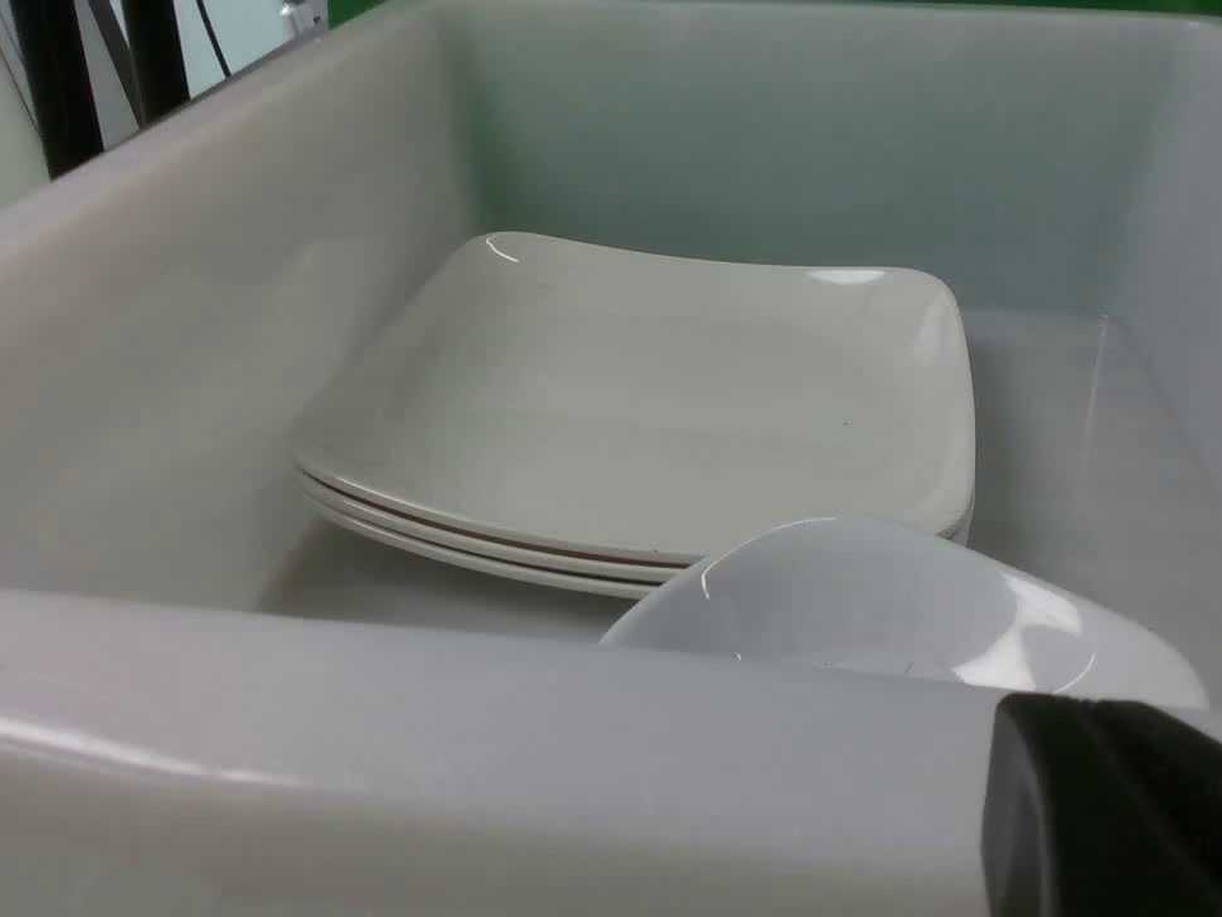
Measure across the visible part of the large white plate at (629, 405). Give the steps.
Physical size ≈ 23.5 cm
Edge pixels: (344, 374), (974, 434)
Size in the image = √((974 - 344)² + (434 - 374)²) = 633 px
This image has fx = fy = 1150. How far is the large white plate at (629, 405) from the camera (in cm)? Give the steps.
Depth = focal length × physical size / size in the image = 1150 × 23.5 / 633 = 42.7 cm
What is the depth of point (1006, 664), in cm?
27.8
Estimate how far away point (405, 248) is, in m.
0.504
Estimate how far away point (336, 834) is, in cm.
13.6
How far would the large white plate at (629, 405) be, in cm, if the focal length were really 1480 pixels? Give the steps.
Depth = focal length × physical size / size in the image = 1480 × 23.5 / 633 = 54.9 cm
